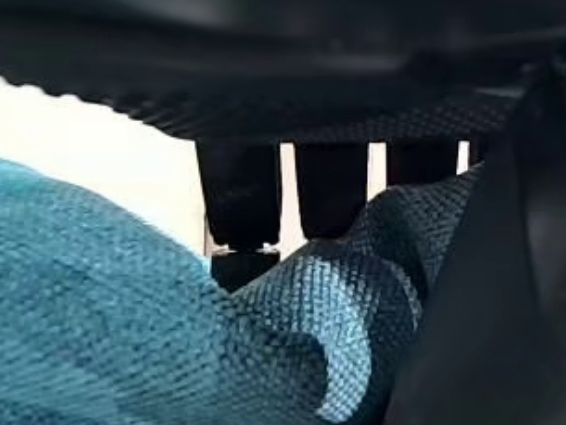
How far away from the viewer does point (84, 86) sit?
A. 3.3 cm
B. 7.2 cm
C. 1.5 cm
B
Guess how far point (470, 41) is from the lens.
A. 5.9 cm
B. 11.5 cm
A
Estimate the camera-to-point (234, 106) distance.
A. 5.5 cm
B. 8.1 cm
B
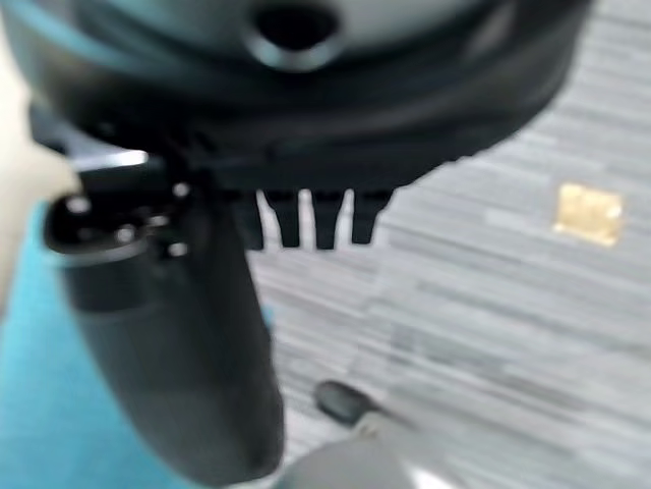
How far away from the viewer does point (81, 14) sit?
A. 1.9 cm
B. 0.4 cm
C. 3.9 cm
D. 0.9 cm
C
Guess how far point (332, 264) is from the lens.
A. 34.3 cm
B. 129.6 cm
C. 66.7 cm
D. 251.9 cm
C
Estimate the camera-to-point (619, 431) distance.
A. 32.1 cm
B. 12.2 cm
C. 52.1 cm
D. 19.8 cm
C
